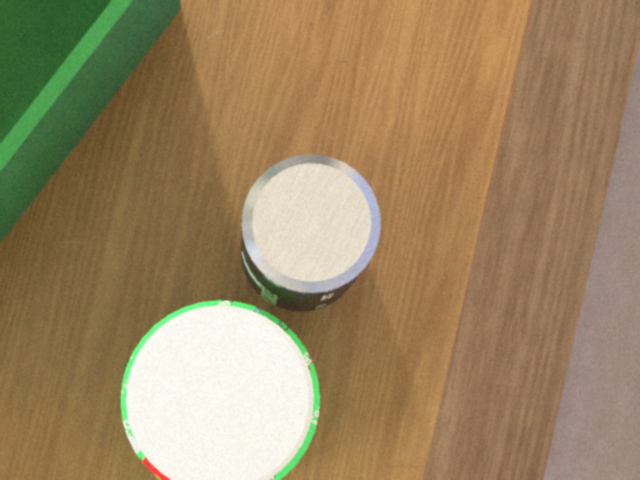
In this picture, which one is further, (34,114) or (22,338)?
(22,338)

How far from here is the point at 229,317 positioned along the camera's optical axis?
80.5cm

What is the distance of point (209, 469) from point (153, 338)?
0.053 metres

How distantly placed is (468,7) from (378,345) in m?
0.156

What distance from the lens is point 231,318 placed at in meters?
0.805

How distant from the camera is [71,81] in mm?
829

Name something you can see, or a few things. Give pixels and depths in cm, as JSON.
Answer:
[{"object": "jar", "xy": [220, 395], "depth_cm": 80.3}]

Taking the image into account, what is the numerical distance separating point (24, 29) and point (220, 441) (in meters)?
0.241

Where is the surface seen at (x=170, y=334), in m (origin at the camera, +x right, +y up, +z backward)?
(-0.056, -0.035, -0.804)

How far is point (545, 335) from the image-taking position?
1882 mm

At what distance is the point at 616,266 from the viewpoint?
68.71 inches

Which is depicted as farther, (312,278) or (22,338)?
(22,338)

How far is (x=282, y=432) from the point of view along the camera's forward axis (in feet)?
2.632

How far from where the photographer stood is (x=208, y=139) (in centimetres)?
94.7

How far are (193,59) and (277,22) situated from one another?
0.134 ft

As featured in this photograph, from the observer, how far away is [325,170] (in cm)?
81.3

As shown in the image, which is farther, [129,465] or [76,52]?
[129,465]

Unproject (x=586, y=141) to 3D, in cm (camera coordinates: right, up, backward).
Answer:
(23.6, 8.7, -189.9)
